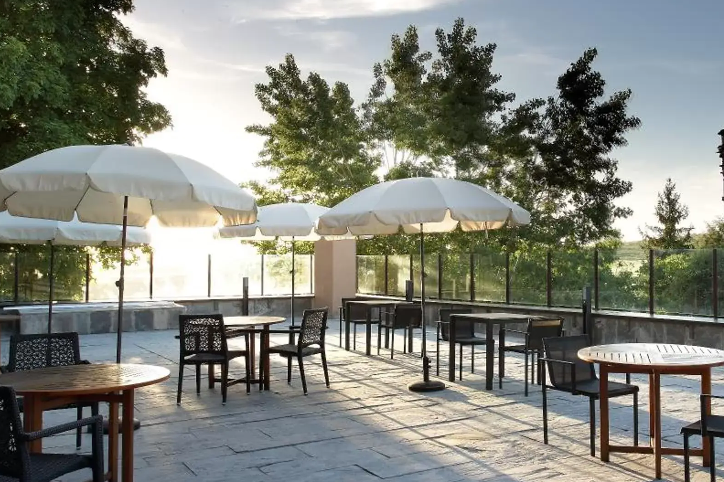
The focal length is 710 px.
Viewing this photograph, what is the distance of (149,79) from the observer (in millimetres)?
21838

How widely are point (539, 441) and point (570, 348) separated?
830 millimetres

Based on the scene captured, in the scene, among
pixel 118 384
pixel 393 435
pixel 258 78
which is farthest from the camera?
pixel 258 78

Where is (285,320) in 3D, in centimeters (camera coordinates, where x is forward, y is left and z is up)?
(1537, 156, -167)

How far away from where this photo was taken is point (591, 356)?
16.6 feet

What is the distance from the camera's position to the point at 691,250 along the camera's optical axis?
1098 cm

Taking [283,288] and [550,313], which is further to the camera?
[283,288]

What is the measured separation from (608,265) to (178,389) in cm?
733

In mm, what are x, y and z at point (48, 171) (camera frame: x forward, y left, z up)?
(5783, 2384, 540)

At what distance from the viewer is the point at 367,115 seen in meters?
22.5

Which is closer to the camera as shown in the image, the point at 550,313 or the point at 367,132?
the point at 550,313

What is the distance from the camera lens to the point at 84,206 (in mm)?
7673

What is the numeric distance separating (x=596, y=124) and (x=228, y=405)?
619 inches

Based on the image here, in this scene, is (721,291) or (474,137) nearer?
(721,291)

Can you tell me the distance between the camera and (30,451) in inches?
172

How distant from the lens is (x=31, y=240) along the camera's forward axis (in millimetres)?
11562

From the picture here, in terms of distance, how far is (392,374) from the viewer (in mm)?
9773

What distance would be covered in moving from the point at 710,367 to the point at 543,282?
28.7ft

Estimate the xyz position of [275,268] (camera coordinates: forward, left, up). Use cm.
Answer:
(2042, 236, -76)

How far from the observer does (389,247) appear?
2342 centimetres

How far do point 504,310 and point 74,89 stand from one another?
12676 millimetres

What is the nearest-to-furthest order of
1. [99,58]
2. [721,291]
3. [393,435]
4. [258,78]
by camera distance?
[393,435] → [721,291] → [99,58] → [258,78]

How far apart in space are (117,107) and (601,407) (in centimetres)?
1831
